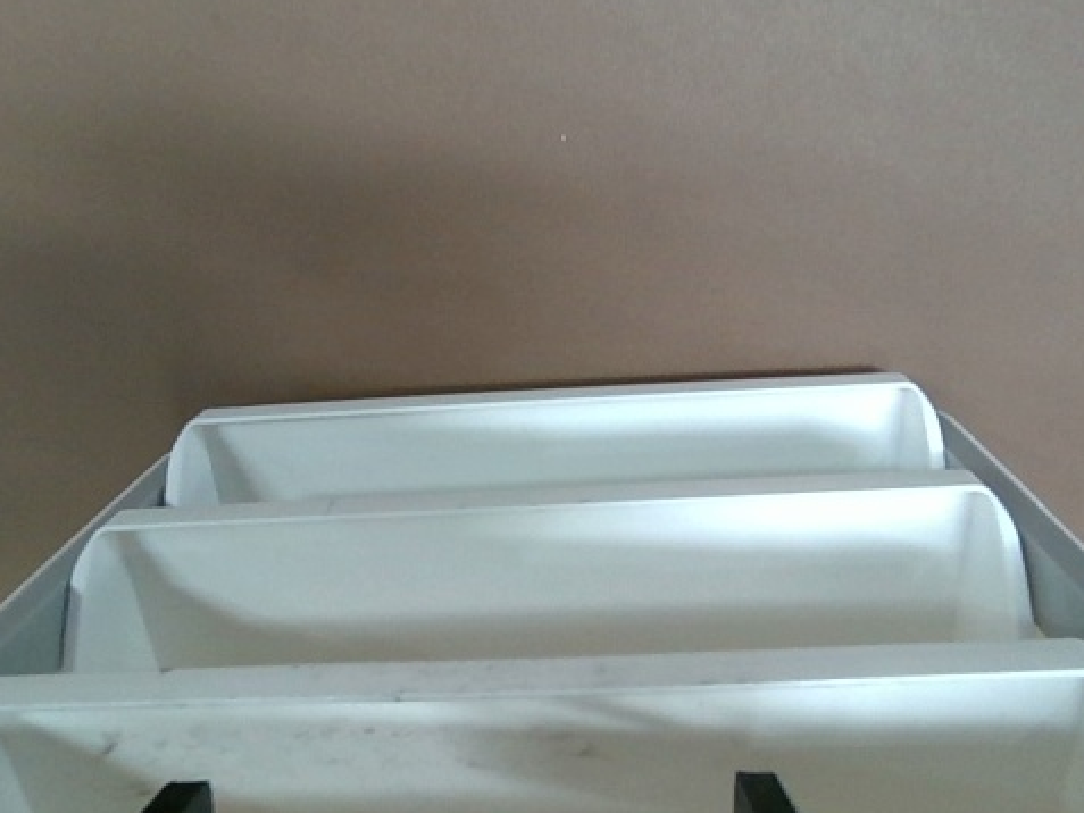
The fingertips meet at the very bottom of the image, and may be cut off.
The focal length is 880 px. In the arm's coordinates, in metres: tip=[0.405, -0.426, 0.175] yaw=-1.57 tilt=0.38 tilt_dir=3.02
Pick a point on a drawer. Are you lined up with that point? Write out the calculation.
Drawer: pixel (528, 780)
Where the gripper would land: (479, 794)
Gap right in the image ~ 0.008 m
Gap up in the image ~ -0.017 m
Image right, in the arm's axes = (cos(yaw), sin(yaw)) = (cos(-1.57), sin(-1.57)) = (0.001, -1.000)
Image up, in the arm's axes = (-sin(yaw), cos(yaw)) = (1.000, 0.001)
Move = gap right * image right + gap up * image up = 0.008 * (0.001, -1.000) + (-0.017) * (1.000, 0.001) = (-0.017, -0.008) m
New position = tip + move = (0.405, -0.426) + (-0.017, -0.008) = (0.388, -0.434) m
Distance to move = sqrt((-0.017)**2 + (-0.008)**2) = 0.019 m
Lined up (within 0.02 m)? 0.019 < 0.02, so yes
